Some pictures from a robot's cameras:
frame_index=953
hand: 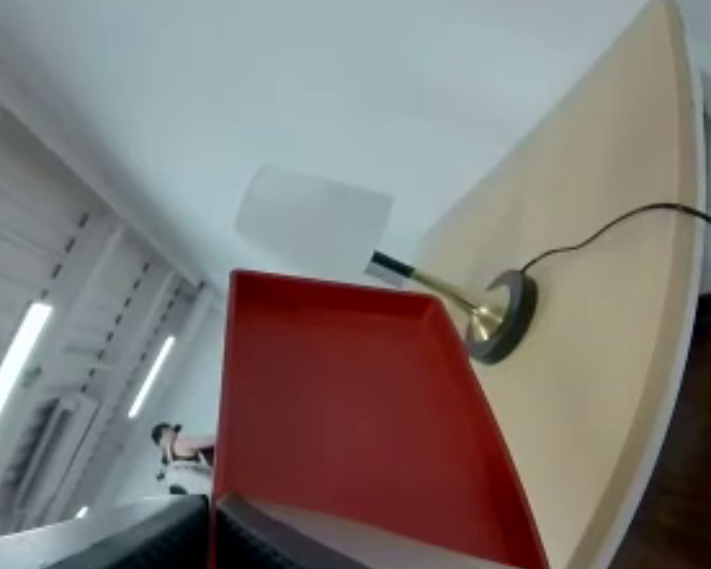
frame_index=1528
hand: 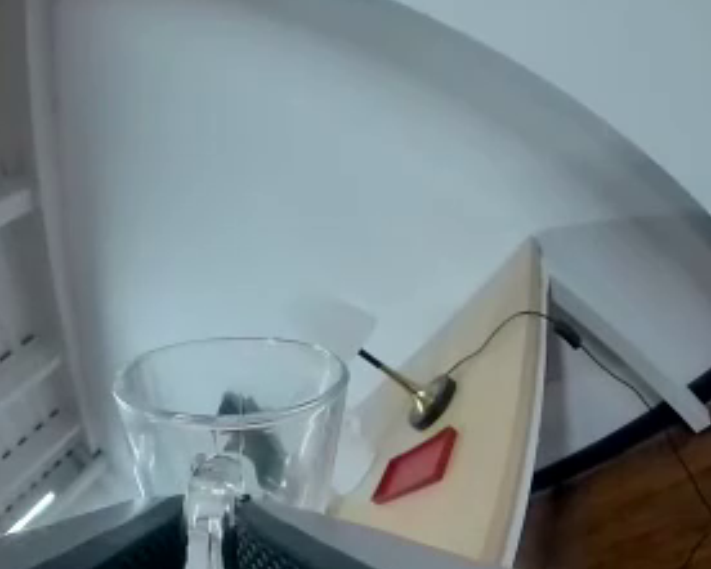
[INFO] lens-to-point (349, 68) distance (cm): 101.9
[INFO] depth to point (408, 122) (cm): 105.2
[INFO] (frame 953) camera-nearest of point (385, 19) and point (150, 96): point (385, 19)
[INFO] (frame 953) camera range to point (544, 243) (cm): 60.1
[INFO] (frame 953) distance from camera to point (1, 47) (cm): 102.5
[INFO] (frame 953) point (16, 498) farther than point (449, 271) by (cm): 219.0
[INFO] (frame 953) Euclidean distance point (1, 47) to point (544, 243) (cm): 196.9
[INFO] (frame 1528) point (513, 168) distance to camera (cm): 102.2
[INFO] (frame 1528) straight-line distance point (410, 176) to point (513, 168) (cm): 27.3
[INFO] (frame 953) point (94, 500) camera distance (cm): 406.1
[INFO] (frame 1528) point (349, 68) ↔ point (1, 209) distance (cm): 193.2
